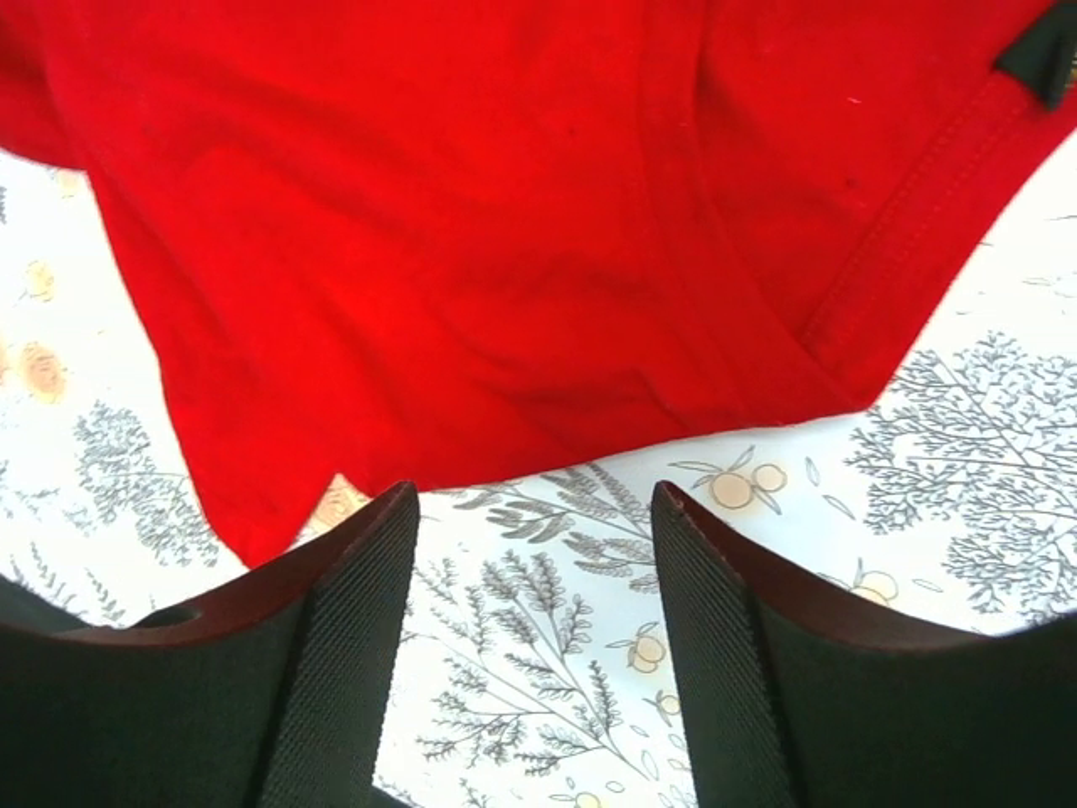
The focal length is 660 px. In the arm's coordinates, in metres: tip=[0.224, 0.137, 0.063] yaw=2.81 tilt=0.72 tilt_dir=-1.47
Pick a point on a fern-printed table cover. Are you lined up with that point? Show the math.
Fern-printed table cover: pixel (933, 500)
Where the gripper would land if lowered vertically: (593, 441)
Error right in the picture ≈ 0.090 m
Error up in the picture ≈ -0.009 m
Picture right, in the arm's axes = (cos(yaw), sin(yaw)) = (cos(2.81), sin(2.81)) = (-0.946, 0.326)
Picture up, in the arm's axes = (-sin(yaw), cos(yaw)) = (-0.326, -0.946)
Move = error right * picture right + error up * picture up = 0.090 * (-0.946, 0.326) + (-0.009) * (-0.326, -0.946) = (-0.082, 0.038) m
Target = tip + move = (0.224, 0.137) + (-0.082, 0.038) = (0.142, 0.175) m
Length of the move = sqrt((-0.082)^2 + 0.038^2) = 0.090 m
Lined up (within 0.02 m)? 0.090 >= 0.02, so no
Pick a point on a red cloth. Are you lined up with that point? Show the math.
Red cloth: pixel (458, 243)
Where the gripper would land if lowered vertically: (593, 441)
Error right in the picture ≈ -0.039 m
Error up in the picture ≈ 0.056 m
Picture right, in the arm's axes = (cos(yaw), sin(yaw)) = (cos(2.81), sin(2.81)) = (-0.946, 0.326)
Picture up, in the arm's axes = (-sin(yaw), cos(yaw)) = (-0.326, -0.946)
Move = error right * picture right + error up * picture up = -0.039 * (-0.946, 0.326) + 0.056 * (-0.326, -0.946) = (0.019, -0.066) m
Target = tip + move = (0.224, 0.137) + (0.019, -0.066) = (0.243, 0.071) m
Length of the move = sqrt(0.019^2 + (-0.066)^2) = 0.069 m
Lined up (within 0.02 m)? 0.069 >= 0.02, so no
